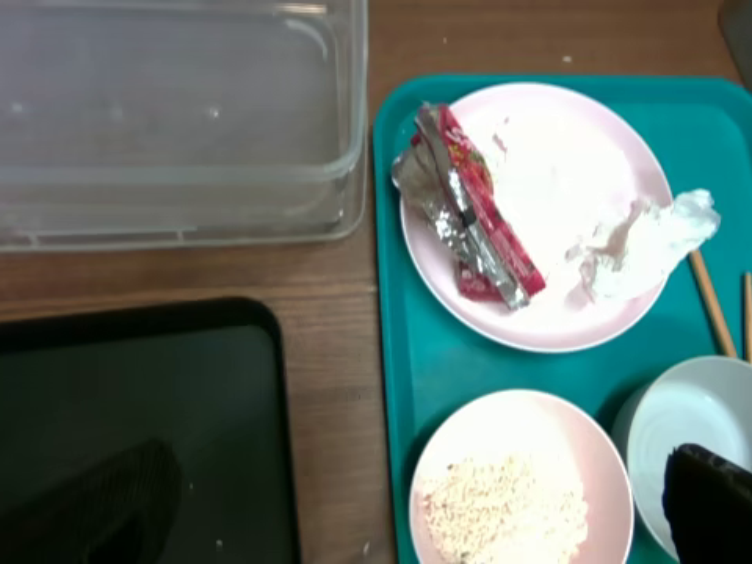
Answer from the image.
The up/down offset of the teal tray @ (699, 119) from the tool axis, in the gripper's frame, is 1.5 centimeters up.
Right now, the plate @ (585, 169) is 30.7 centimeters from the gripper tips.
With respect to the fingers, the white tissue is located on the right.
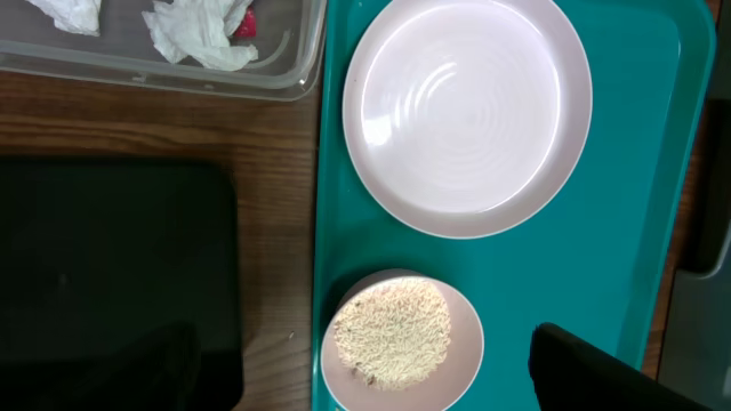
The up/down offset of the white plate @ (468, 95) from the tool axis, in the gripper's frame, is 2.5 centimeters up.
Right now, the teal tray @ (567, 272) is 29.1 centimeters from the gripper tips.
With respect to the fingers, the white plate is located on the right.
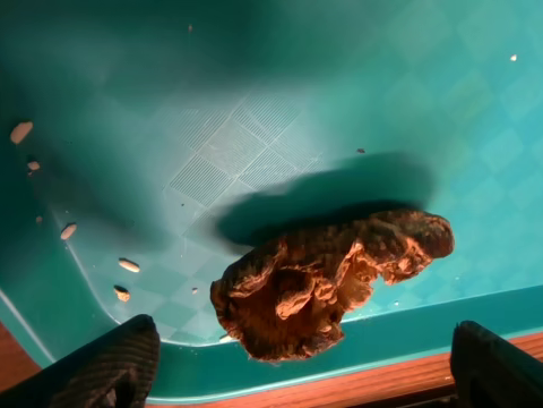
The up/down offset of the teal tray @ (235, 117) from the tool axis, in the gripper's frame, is 5.2 centimeters up.
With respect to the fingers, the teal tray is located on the left.
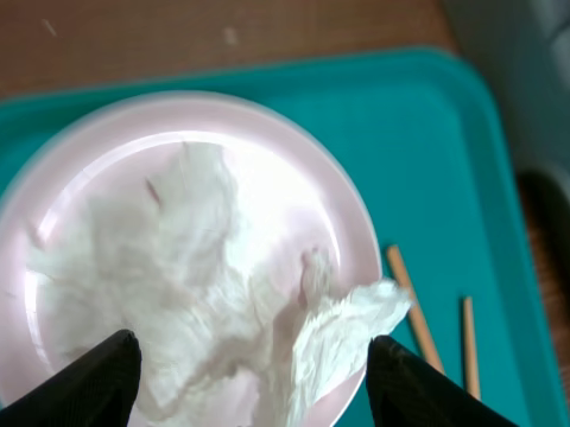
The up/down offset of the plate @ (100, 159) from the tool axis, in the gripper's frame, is 1.6 centimeters up.
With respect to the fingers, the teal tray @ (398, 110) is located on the right.
